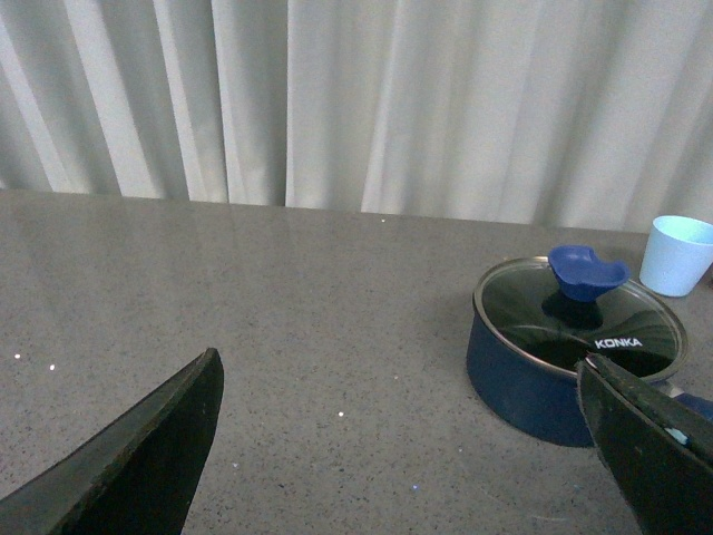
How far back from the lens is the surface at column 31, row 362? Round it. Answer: I'd estimate 44 cm.
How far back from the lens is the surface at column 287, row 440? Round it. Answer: I'd estimate 36 cm.
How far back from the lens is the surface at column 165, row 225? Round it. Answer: I'd estimate 71 cm.
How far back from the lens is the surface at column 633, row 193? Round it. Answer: I'd estimate 68 cm.
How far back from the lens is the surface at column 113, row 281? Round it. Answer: I'd estimate 57 cm.
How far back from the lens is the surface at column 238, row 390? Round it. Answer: I'd estimate 41 cm.
